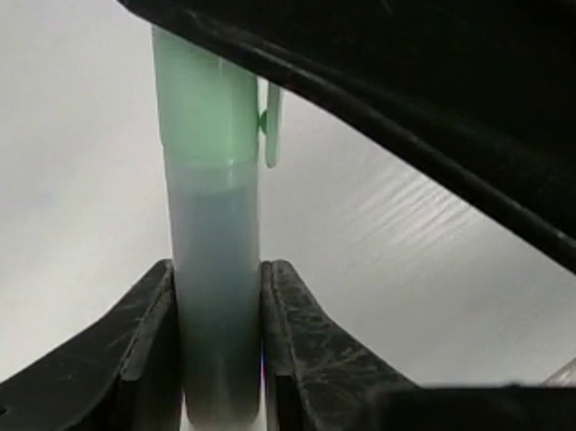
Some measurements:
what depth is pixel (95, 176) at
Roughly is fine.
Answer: 257 millimeters
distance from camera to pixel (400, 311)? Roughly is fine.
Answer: 279 millimeters
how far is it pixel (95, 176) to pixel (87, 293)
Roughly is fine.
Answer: 44 millimeters
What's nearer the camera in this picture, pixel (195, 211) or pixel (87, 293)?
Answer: Pixel (195, 211)
